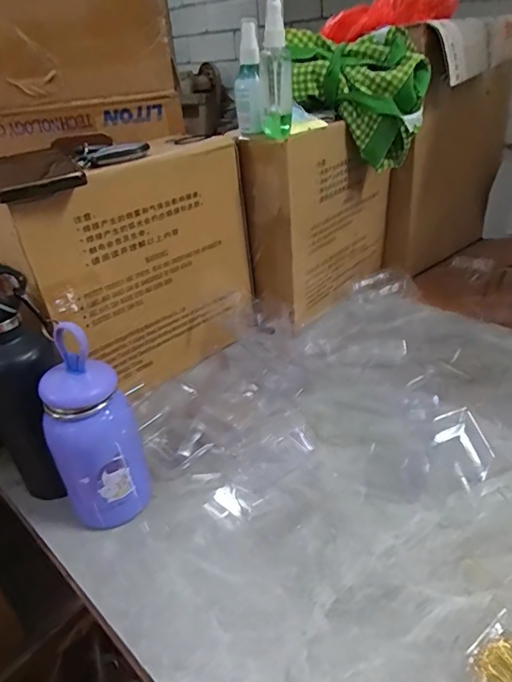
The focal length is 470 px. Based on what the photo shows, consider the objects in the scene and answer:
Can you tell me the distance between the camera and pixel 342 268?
752mm

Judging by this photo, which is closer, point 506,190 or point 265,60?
point 265,60

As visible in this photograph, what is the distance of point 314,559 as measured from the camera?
0.395 metres

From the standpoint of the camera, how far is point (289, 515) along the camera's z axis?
43.2 centimetres

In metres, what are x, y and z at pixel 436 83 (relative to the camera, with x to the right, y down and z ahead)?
(0.268, -0.381, 0.695)

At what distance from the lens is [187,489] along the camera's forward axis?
464mm

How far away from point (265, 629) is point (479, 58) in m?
0.836

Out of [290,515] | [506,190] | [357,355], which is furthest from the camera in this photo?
[506,190]

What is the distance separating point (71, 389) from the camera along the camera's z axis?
0.373 meters

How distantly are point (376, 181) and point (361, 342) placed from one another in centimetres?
27.7

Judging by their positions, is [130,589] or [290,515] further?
[290,515]

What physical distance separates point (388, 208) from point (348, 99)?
9.04 inches

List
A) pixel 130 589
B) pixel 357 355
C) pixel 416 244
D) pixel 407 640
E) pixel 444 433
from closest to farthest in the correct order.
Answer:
1. pixel 407 640
2. pixel 130 589
3. pixel 444 433
4. pixel 357 355
5. pixel 416 244

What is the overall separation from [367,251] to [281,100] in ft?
1.020

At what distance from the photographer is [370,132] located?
0.630m

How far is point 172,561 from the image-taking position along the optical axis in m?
0.406

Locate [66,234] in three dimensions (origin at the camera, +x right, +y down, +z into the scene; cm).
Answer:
(-19.1, -10.7, 47.1)

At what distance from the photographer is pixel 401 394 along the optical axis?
1.857 feet

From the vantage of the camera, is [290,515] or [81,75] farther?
[81,75]

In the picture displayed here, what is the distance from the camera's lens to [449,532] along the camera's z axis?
408 millimetres

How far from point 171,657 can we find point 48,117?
0.686m

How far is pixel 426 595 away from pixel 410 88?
575mm

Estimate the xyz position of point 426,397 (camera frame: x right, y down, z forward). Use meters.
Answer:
(0.202, 0.067, 0.555)
